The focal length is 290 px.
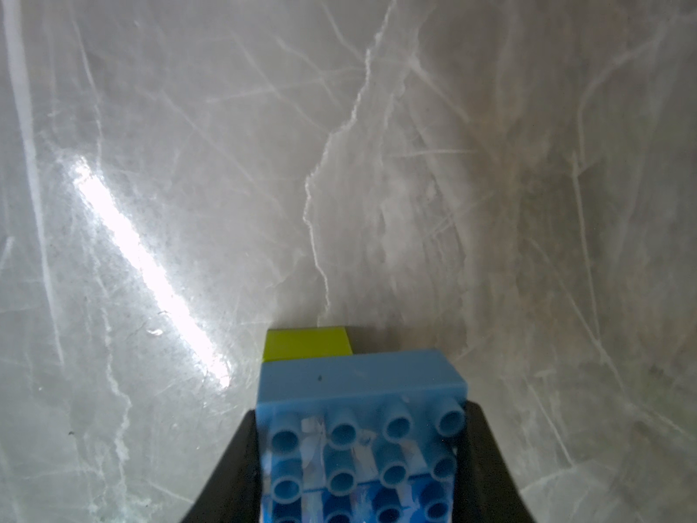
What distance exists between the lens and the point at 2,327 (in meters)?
0.096

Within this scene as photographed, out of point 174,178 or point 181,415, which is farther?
point 181,415

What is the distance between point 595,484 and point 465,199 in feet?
0.589

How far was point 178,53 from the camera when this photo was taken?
8.5 cm

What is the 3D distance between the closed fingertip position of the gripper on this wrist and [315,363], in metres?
0.019

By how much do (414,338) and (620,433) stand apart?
0.439 ft

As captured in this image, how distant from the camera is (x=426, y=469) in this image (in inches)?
2.93

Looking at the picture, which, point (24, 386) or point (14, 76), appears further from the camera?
point (24, 386)

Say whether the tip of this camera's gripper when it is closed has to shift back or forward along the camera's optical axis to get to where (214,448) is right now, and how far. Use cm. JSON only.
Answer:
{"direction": "forward", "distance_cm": 3.1}

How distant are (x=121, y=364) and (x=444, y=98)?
0.151 meters

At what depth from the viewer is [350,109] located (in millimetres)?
99

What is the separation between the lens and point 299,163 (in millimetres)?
101

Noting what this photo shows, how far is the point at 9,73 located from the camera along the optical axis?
0.078 meters

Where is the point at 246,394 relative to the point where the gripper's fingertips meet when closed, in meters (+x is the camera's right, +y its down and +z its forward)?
(-0.036, 0.002, 0.026)

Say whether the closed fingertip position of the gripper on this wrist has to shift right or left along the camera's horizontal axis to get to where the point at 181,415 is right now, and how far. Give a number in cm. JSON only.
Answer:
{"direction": "left", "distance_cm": 6.4}

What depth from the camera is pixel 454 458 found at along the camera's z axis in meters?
0.089

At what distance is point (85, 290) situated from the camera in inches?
3.87

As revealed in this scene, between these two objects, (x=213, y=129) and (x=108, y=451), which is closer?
(x=213, y=129)

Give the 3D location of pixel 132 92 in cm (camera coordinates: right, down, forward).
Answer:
(-6.7, -4.9, 8.5)

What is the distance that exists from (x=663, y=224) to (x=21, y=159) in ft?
0.794

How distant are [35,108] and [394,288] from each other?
0.131 m

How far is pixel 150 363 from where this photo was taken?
11.0cm

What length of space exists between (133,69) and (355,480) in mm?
132

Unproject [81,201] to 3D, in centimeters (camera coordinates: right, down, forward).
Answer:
(-8.9, -1.9, 9.1)

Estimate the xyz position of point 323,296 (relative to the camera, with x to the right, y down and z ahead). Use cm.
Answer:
(-1.0, 1.3, 11.6)
